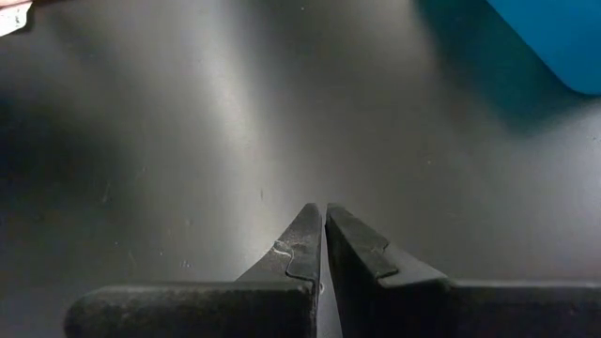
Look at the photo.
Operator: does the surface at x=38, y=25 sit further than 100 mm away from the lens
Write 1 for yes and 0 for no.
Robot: 1
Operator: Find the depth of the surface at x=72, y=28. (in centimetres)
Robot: Roughly 32.5 cm
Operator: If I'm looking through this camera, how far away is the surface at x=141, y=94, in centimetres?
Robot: Roughly 27.3 cm
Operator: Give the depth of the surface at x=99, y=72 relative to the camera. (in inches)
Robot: Roughly 11.5 in
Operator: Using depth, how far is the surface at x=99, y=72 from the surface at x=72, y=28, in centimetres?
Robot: Roughly 8.3 cm
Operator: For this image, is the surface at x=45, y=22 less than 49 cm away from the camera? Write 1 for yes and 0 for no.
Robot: 1
